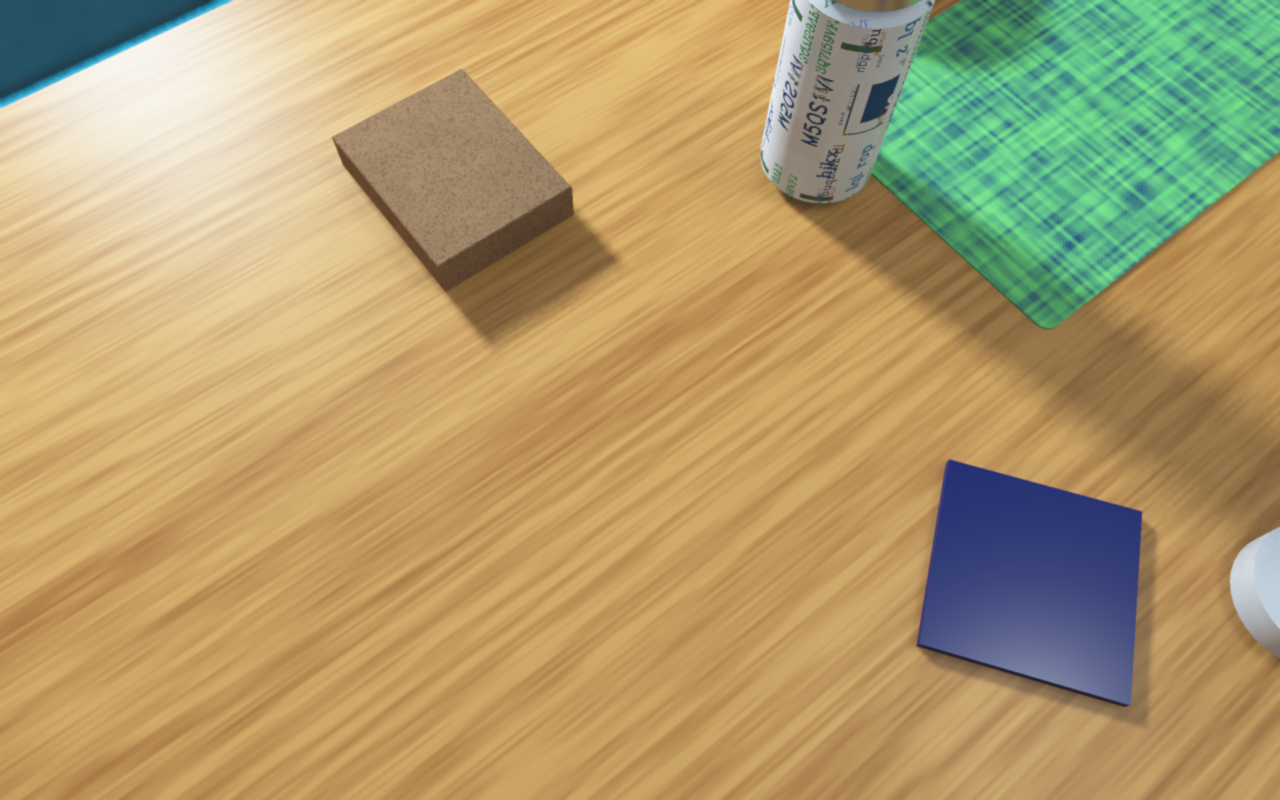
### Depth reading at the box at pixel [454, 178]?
0.520 meters.

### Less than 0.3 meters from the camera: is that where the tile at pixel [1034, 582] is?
No.

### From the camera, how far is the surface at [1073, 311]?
0.519 meters.

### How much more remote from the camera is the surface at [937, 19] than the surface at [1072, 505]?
0.151 meters.

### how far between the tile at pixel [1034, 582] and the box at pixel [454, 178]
0.364 meters.

